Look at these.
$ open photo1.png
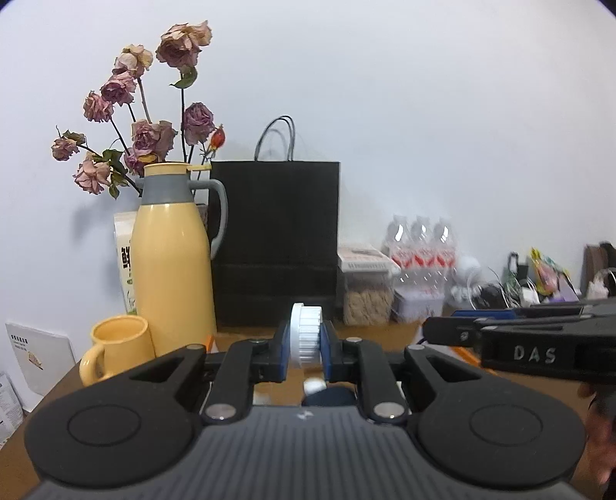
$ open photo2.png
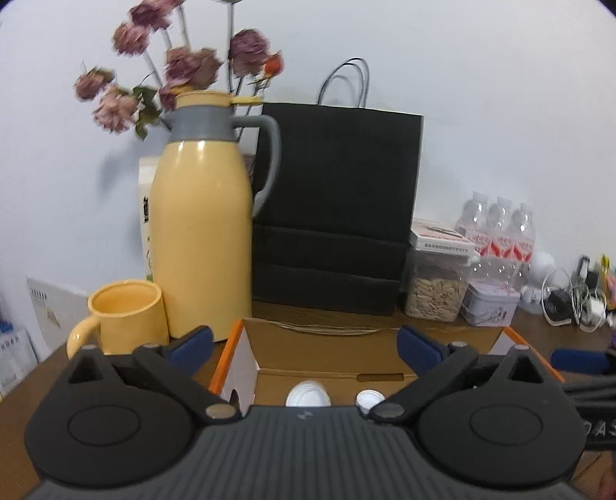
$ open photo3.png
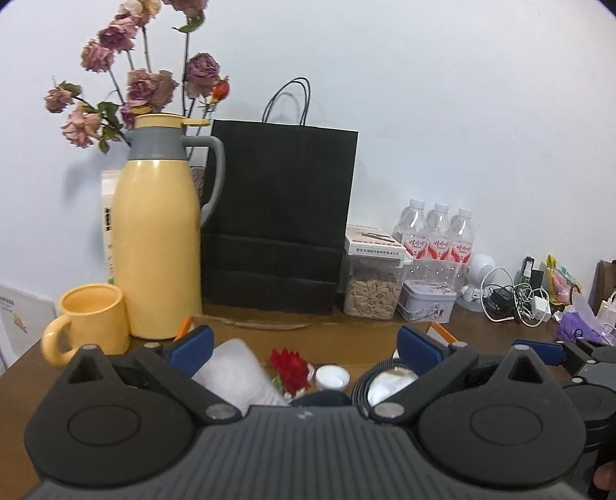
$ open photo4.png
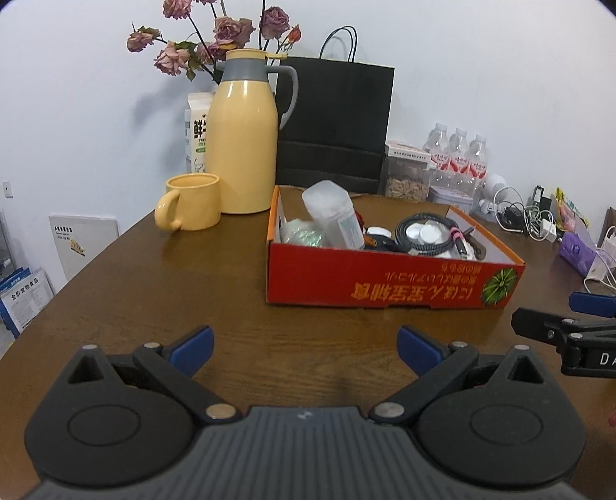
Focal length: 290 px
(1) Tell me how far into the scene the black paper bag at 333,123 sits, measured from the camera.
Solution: About 583 mm.
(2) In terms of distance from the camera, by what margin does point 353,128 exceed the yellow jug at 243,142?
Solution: About 112 mm.
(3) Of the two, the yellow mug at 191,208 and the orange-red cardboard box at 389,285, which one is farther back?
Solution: The yellow mug.
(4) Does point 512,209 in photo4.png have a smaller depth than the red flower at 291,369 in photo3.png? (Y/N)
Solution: N.
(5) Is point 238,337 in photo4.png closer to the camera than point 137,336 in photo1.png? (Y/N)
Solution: Y.
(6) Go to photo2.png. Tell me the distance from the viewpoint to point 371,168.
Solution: About 412 mm.
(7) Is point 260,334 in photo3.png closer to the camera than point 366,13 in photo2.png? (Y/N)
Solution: Y.
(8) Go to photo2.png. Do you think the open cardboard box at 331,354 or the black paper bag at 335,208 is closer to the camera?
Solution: The open cardboard box.
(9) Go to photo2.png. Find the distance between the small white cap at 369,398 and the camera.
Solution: About 264 mm.
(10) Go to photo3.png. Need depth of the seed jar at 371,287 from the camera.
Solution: About 504 mm.
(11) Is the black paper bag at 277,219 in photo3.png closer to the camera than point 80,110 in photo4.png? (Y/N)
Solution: Y.
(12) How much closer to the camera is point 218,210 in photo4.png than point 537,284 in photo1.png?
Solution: 187 mm.
